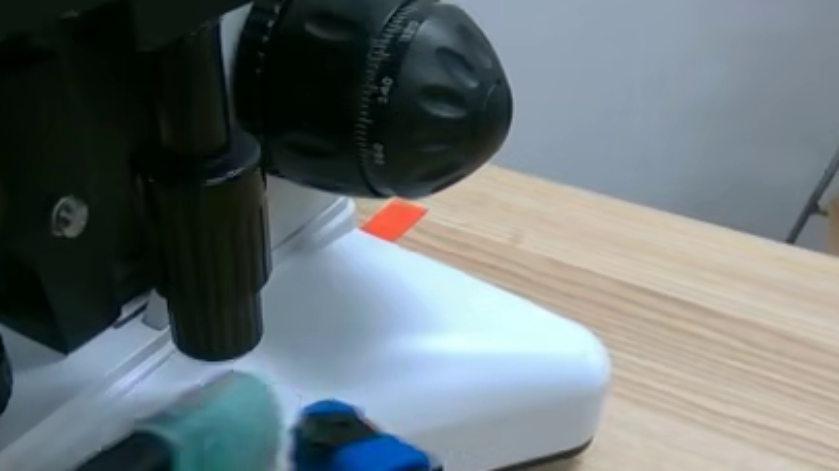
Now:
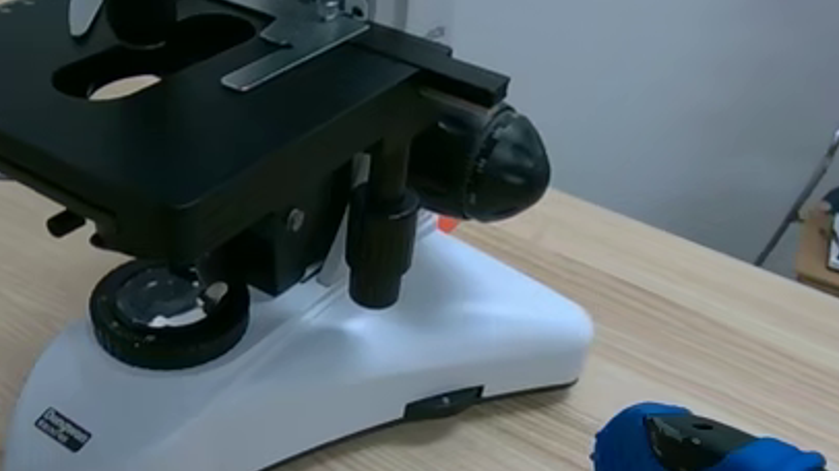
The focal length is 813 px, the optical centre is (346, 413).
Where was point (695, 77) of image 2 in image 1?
[685, 66]
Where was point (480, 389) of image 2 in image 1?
[436, 470]
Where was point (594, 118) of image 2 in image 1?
[577, 122]
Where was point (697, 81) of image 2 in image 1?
[688, 70]
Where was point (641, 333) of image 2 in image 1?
[677, 359]
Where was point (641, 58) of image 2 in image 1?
[624, 51]
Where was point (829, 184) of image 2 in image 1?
out of view
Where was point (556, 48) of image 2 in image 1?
[529, 49]
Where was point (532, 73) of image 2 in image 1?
hidden
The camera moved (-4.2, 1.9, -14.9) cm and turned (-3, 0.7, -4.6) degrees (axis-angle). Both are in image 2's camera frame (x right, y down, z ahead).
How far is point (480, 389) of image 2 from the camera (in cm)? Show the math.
Match in image 1: (436, 470)
Lens distortion: small
With the camera's turn undone = (436, 470) rotated by (3, -0.7, 4.6) degrees = (423, 434)
Disparity in x = 423 - 480 = -57 px
Pixels from centre = 423 - 346 = 77 px
Depth = (focal length · move right - pixels from centre · move ahead) / disparity = (813 · (-4.2) - 77 · (-14.9)) / (-57) = (-3414.6 - (-1147.3)) / (-57) = -2267.3 / (-57) = 39.8 cm
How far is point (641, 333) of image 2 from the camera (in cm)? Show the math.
Match in image 1: (677, 359)
Lens distortion: small
With the camera's turn undone = (677, 359) rotated by (3, -0.7, 4.6) degrees = (672, 343)
Disparity in x = 672 - 641 = 31 px
Pixels from centre = 672 - 346 = 326 px
Depth = (focal length · move right - pixels from centre · move ahead) / disparity = (813 · (-4.2) - 326 · (-14.9)) / 31 = (-3414.6 - (-4857.4)) / 31 = 1442.8 / 31 = 46.5 cm
